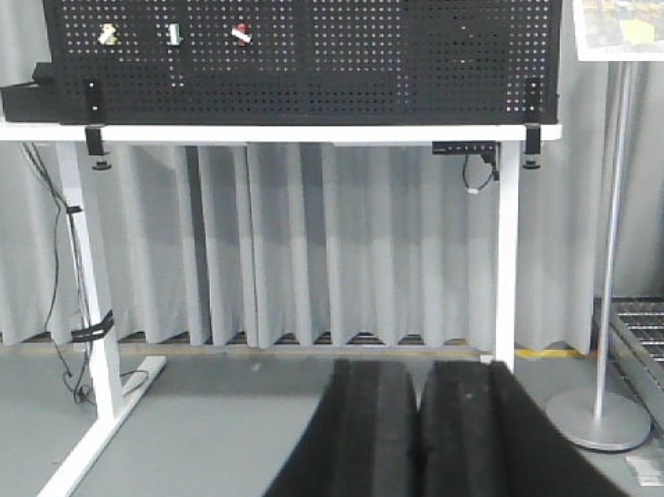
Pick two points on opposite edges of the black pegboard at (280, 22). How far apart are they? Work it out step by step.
Actual span ≈ 98.1 cm
Endpoints: (46, 22), (559, 22)
Span in pixels = 559 - 46 = 513 px
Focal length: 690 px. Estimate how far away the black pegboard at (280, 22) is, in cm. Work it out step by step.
Depth = focal length × actual span / span in pixels = 690 × 98.1 / 513 = 131.9 cm
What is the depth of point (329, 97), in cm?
137.4
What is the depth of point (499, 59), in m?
1.358
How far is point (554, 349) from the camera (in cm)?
229.0
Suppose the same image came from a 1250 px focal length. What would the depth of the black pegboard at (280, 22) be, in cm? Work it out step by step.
Depth = focal length × actual span / span in pixels = 1250 × 98.1 / 513 = 239.0 cm
